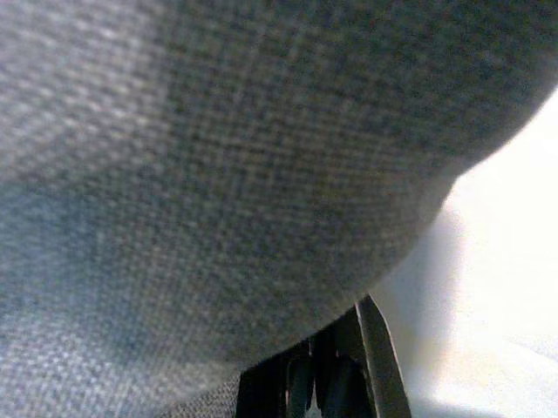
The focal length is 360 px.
I want to know how far the spot at pixel [66, 404] is from the camera.
A) 6.1 centimeters
B) 0.6 centimeters
C) 2.9 centimeters
D) 1.3 centimeters
A)

Give the depth of the spot at pixel [352, 375] relative to the camera.
A) 3.5 centimeters
B) 21.2 centimeters
C) 11.6 centimeters
D) 6.4 centimeters
D)

What is the depth value of the spot at pixel [99, 60]?
A) 22.2 centimeters
B) 6.6 centimeters
C) 12.1 centimeters
B)

